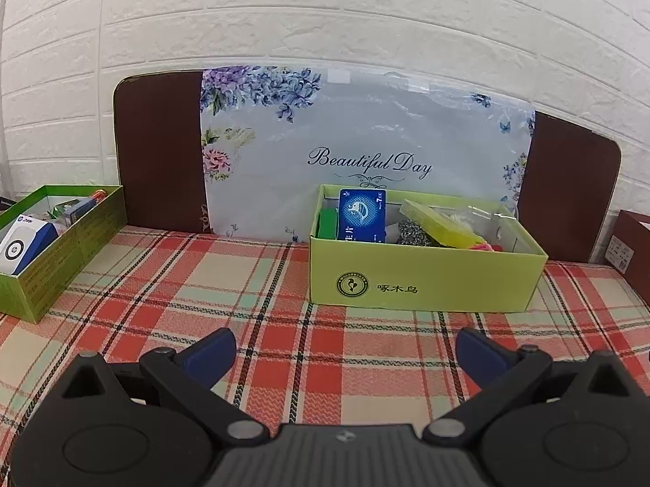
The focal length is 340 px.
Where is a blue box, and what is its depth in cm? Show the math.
Pixel: (362, 208)
Edges: (338, 214), (384, 216)
Size in the image = √((384 − 338)² + (216 − 214)²) = 46 px
Physical size ≈ 5.6 cm
Distance = focal length × physical size ÷ size in the image = 340 × 5.6 ÷ 46 = 41.4 cm
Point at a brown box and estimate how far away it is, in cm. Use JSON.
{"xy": [638, 241], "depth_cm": 45.8}
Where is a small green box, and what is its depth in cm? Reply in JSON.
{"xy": [351, 275], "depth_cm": 37.5}
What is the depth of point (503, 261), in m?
0.362
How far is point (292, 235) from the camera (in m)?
0.533
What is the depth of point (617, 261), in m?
0.515
